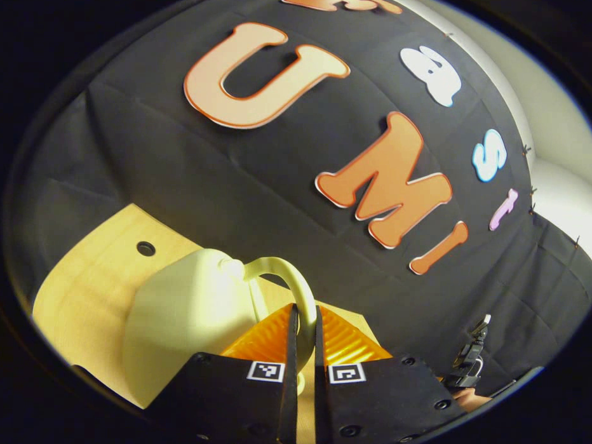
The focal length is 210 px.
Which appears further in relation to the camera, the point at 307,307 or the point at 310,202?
the point at 310,202

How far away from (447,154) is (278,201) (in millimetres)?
562

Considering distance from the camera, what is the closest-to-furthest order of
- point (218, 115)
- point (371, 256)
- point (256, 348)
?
1. point (256, 348)
2. point (218, 115)
3. point (371, 256)

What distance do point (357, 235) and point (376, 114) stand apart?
403 millimetres

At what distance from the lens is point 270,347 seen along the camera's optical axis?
0.08 metres

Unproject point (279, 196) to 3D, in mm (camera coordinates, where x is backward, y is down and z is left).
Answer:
(-498, -72, 42)

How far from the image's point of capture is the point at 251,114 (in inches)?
14.70

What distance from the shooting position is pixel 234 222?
52.4 cm

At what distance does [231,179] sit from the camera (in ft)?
1.50

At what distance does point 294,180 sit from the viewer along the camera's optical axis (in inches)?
18.86

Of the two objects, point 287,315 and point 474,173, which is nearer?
point 287,315

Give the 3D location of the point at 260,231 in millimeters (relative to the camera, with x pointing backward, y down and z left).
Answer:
(-550, 30, 98)

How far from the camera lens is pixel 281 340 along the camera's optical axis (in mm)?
84

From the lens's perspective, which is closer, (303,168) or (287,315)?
(287,315)

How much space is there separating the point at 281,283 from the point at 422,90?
921mm

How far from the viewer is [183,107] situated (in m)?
0.34

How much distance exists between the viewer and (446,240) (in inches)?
25.22

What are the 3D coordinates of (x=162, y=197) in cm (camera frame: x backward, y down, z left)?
(-46.2, -7.6, 36.5)

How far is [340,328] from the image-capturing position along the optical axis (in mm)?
96

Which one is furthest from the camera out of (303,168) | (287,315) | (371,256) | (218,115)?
(371,256)

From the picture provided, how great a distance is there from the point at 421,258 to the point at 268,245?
59.7 centimetres

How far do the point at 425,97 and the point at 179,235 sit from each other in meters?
0.89

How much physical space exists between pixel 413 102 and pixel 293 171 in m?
0.41
